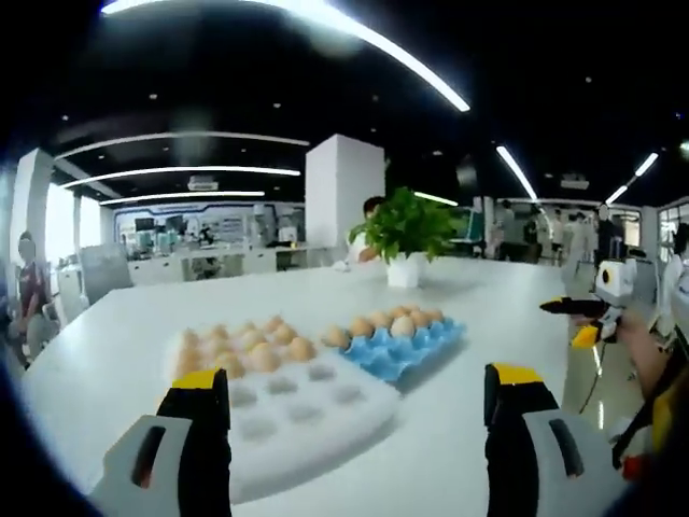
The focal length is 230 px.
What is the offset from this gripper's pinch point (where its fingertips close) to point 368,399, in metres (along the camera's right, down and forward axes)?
(0.020, 0.091, 0.085)

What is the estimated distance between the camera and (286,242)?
321.7cm

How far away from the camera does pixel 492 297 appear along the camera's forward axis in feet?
2.066

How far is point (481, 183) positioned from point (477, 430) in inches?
76.39

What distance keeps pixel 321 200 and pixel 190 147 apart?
8.821 ft

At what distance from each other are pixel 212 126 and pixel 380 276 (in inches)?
133.16

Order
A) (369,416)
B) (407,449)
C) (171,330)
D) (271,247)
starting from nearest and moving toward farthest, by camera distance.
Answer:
1. (407,449)
2. (369,416)
3. (171,330)
4. (271,247)

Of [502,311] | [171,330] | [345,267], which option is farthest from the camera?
[345,267]

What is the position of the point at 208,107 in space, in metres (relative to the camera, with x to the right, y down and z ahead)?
(-1.876, -2.042, 2.012)

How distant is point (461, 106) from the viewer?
208.1 centimetres

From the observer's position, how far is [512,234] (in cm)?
528.6

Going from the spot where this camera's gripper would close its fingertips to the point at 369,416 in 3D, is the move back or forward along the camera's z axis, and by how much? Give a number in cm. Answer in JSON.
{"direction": "forward", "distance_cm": 7.1}

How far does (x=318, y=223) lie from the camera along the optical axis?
3.821m

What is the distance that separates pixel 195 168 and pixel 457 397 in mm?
5435

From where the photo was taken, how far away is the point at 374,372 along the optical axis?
0.884ft

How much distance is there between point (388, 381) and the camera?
0.279 metres

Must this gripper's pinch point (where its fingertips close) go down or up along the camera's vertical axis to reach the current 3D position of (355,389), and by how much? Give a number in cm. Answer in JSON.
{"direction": "down", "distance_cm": 8.8}

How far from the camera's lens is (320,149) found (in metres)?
3.662

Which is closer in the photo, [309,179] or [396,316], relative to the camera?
[396,316]

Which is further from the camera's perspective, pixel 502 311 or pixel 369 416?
pixel 502 311

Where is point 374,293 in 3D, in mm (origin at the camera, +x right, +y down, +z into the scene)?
(72, 98, 739)

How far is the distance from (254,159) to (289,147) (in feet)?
2.985

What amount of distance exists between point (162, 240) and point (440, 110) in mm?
6047

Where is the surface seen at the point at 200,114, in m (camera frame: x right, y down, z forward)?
(-2.067, -2.035, 2.108)

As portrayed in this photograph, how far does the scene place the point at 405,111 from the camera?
9.096ft

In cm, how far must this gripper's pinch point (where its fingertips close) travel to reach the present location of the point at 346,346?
21.8

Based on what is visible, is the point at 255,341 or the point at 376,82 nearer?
the point at 255,341
